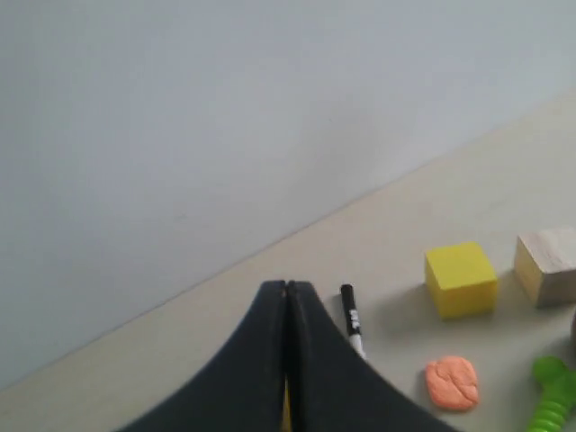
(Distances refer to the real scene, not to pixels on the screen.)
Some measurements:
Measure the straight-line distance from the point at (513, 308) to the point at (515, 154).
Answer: 0.306 m
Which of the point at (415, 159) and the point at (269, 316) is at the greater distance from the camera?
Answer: the point at (415, 159)
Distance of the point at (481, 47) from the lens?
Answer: 0.670 m
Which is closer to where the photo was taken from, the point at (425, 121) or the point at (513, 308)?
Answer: the point at (513, 308)
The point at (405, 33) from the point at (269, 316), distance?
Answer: 0.577 m
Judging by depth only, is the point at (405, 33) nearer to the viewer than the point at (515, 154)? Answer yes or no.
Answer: yes
